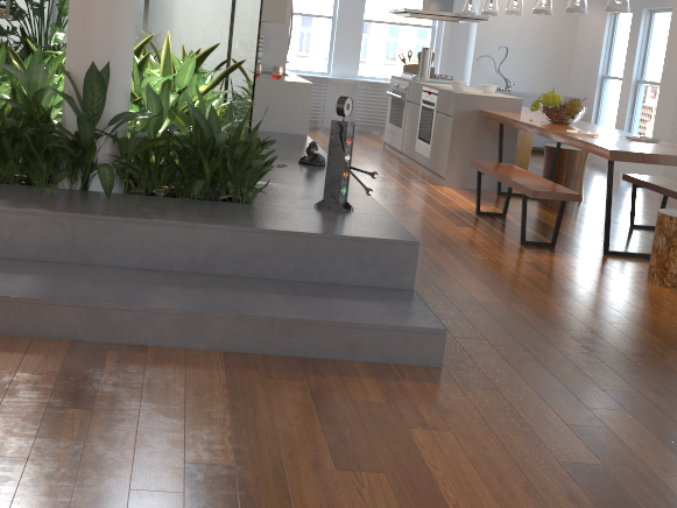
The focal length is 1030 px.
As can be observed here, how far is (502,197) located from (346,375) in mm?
5388

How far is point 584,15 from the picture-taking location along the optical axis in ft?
43.7

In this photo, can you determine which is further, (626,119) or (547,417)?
(626,119)

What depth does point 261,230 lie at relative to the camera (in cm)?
446

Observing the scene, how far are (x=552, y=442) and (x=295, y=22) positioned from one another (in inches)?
429

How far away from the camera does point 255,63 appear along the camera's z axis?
569 cm

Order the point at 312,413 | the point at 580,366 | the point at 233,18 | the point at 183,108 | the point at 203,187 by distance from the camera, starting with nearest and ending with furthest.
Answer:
the point at 312,413, the point at 580,366, the point at 203,187, the point at 183,108, the point at 233,18

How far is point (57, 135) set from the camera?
482 cm

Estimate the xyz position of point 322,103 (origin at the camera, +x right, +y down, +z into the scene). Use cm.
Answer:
(-22, -202, 1380)

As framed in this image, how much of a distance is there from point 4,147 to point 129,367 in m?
1.74

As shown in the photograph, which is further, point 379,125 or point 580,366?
point 379,125

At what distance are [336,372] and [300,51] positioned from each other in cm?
1036

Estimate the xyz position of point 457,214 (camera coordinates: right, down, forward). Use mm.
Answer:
(873, -292, 7766)

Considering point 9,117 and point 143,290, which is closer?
point 143,290

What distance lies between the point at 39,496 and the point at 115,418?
58 cm

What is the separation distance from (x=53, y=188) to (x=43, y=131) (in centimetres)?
29

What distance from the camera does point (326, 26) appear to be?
44.9 feet

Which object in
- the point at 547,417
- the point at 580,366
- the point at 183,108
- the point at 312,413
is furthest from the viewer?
the point at 183,108

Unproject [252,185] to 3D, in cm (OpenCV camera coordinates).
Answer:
(-42, -33, 505)

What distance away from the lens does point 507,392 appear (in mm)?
3875

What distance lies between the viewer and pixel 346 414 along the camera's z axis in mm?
3446

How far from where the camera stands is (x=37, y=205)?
14.5ft

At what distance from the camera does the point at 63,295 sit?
3870 mm
